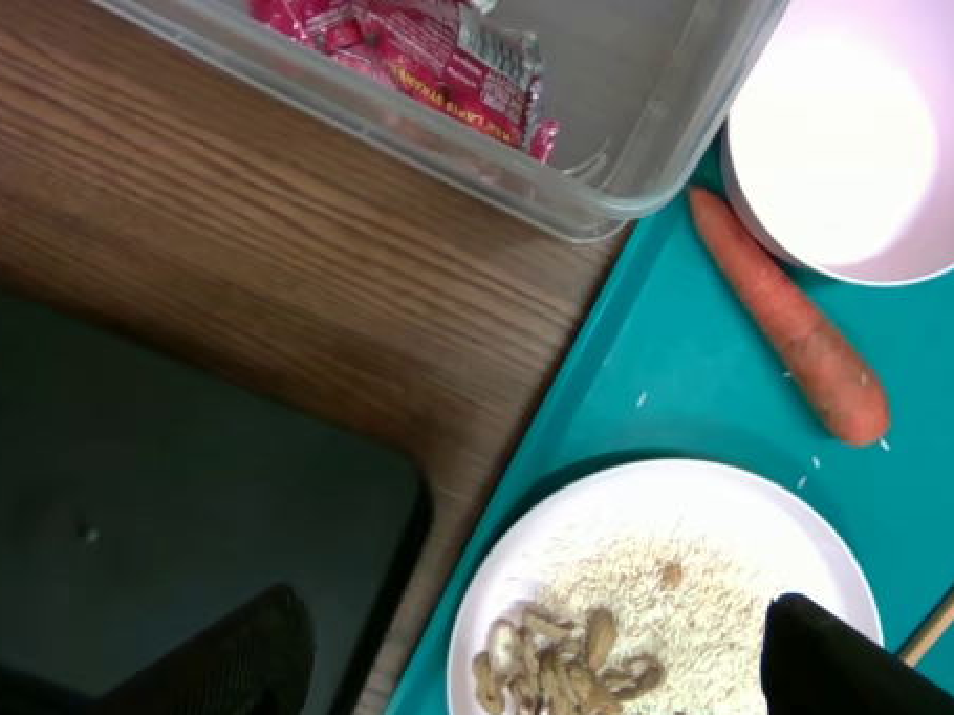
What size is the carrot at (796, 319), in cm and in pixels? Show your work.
Physical size ≈ 12.4 cm
Edges: (712, 193), (877, 440)
Size in the image = √((877 - 712)² + (440 - 193)²) = 297 px
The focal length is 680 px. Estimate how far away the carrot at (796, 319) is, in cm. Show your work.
Distance from the camera = focal length · physical size / size in the image = 680 · 12.4 / 297 = 28.4 cm
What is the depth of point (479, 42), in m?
0.23
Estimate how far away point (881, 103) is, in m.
0.29
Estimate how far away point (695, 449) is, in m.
0.30
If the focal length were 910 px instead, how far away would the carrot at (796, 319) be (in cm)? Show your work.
Distance from the camera = focal length · physical size / size in the image = 910 · 12.4 / 297 = 38.0 cm
